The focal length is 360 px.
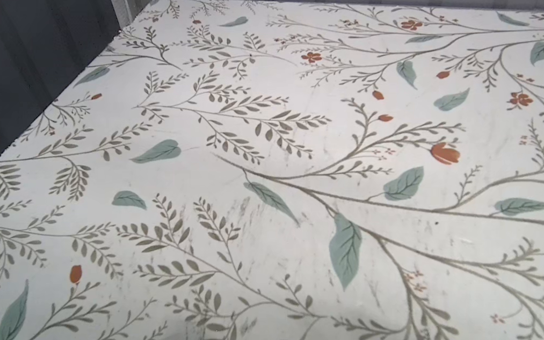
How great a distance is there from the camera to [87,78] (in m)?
0.296

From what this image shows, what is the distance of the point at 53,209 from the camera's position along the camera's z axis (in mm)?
203

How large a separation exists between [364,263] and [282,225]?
0.044 m

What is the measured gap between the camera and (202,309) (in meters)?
0.160

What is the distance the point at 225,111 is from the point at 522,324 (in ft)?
0.646

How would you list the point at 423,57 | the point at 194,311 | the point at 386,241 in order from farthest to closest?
the point at 423,57 > the point at 386,241 > the point at 194,311

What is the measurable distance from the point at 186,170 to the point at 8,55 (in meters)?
0.206

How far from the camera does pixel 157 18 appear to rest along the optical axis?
36.0 cm

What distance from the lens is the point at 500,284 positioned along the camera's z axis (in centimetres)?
16.6

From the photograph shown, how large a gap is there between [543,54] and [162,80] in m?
0.282

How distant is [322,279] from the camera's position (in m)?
0.169

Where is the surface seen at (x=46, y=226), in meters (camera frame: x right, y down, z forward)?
(-0.129, 0.030, 0.194)

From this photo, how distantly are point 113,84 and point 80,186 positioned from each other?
0.348ft

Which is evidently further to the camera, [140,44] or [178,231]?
[140,44]

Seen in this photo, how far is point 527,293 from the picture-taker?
163 millimetres

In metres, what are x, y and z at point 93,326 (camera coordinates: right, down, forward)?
(-0.083, 0.068, 0.155)

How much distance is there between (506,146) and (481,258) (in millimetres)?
80

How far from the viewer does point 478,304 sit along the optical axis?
160 mm

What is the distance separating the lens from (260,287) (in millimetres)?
167

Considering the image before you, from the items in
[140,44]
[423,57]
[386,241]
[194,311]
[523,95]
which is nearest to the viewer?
[194,311]

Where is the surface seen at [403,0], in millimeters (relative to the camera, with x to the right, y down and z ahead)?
(130, -157, 390)

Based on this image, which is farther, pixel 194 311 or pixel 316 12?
pixel 316 12

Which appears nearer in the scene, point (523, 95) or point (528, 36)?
point (523, 95)
